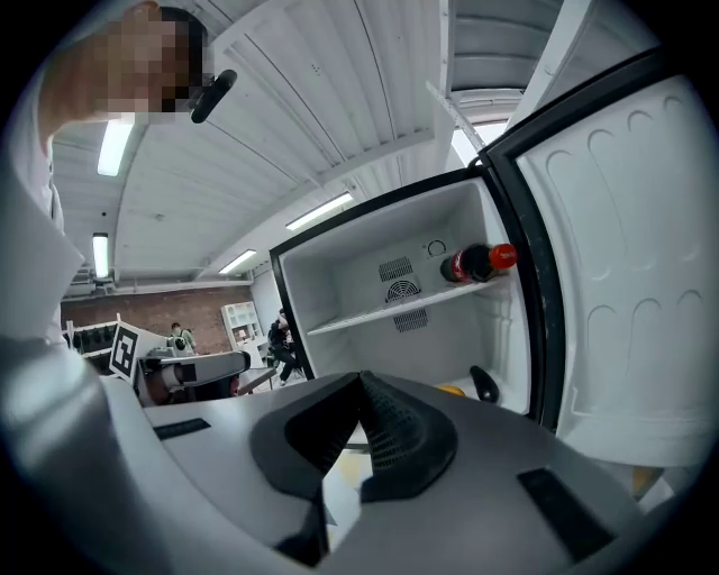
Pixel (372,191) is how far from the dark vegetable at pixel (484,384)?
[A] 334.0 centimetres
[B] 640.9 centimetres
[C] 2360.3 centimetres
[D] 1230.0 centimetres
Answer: [A]
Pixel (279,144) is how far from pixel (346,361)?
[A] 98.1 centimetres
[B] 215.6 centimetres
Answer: [B]
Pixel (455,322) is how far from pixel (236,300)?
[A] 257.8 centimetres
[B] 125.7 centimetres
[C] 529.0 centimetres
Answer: [C]
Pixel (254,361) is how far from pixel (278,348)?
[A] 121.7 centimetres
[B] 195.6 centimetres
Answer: [B]
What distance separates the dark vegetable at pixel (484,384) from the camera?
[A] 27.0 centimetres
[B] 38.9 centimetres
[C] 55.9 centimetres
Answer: [A]
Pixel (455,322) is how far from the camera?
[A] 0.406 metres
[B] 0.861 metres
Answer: [A]
